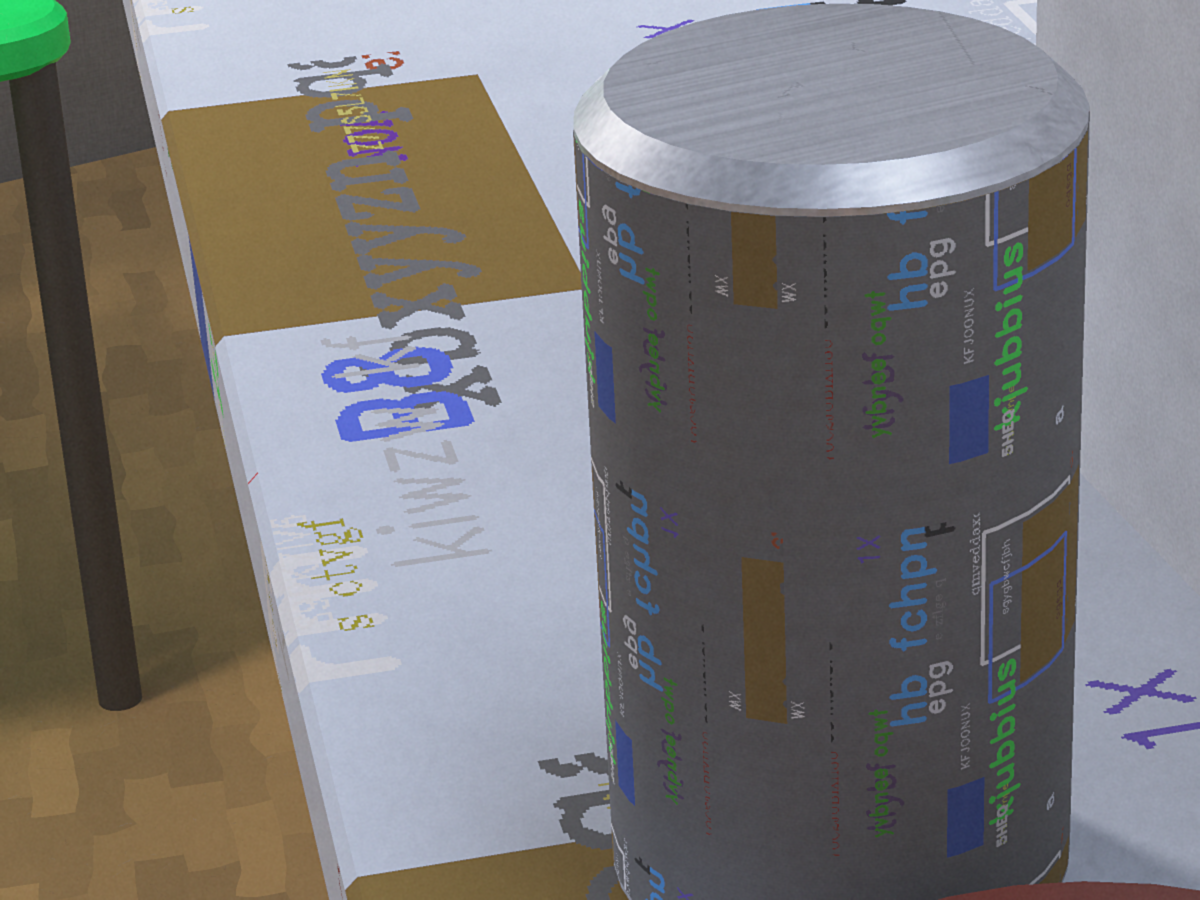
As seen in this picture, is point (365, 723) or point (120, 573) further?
point (120, 573)

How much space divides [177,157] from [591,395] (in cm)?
32.7

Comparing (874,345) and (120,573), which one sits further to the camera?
(120,573)

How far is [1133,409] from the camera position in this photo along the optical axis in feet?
1.720

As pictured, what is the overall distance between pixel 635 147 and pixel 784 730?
79mm

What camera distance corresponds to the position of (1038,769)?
415 millimetres

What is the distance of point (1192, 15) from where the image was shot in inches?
18.75

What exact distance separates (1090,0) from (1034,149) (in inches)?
5.77

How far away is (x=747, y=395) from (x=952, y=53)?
0.184 ft

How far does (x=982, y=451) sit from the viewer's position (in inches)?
15.12

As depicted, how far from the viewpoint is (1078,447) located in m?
0.405

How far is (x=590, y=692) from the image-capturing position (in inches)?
19.43

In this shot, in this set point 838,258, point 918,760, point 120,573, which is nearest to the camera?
point 838,258

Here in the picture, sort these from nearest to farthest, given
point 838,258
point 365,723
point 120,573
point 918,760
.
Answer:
point 838,258, point 918,760, point 365,723, point 120,573

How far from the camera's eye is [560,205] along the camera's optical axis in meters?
0.674

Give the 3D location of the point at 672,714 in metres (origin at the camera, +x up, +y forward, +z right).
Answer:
(-0.035, 0.408, 0.010)

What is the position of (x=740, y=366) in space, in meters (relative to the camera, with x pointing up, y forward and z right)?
(0.010, 0.376, 0.017)

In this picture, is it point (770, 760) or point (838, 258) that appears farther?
point (770, 760)

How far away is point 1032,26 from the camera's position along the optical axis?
762mm

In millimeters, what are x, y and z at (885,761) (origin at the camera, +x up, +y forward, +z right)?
(-41, 400, 37)

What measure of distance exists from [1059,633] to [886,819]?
34 millimetres

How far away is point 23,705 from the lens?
1965 millimetres
